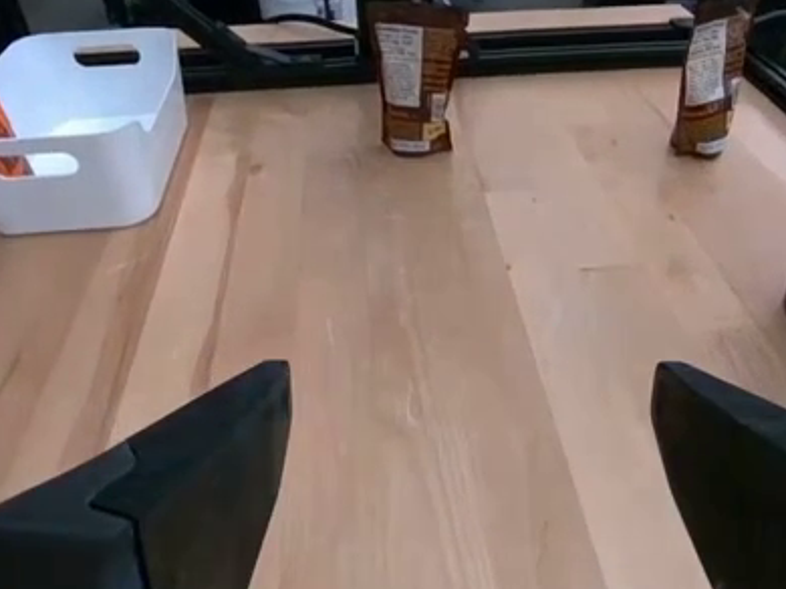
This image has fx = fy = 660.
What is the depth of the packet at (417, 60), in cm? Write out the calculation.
Actual size ≈ 11.5 cm
Opposite edges: (417, 5), (417, 154)
Size in pixels = 154 - 5 = 149 px
Distance from the camera = focal length × actual size / size in pixels = 660 × 11.5 / 149 = 50.9 cm
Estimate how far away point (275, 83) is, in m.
0.657
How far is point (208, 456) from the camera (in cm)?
7.2
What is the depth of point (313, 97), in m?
0.646
